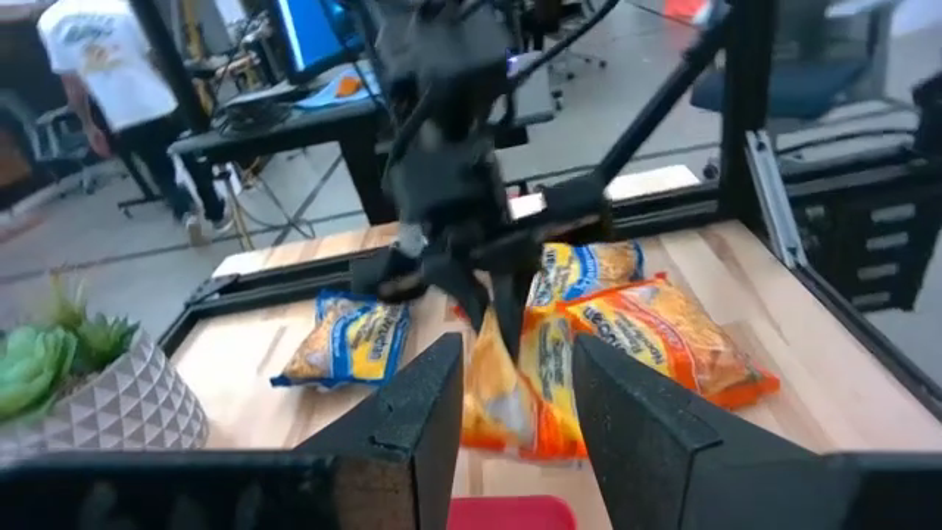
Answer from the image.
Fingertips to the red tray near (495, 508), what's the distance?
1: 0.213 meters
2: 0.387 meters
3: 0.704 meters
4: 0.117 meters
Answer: 1
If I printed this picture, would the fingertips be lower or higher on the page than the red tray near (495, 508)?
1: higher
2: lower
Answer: 1
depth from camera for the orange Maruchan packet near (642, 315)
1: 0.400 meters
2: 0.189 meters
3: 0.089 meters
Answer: 1
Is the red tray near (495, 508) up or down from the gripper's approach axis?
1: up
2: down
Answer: 2
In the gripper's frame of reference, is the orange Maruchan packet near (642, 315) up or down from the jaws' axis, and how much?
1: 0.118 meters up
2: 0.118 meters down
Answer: 2
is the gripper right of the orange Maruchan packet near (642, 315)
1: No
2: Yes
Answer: 1
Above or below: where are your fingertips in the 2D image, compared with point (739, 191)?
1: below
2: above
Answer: 1
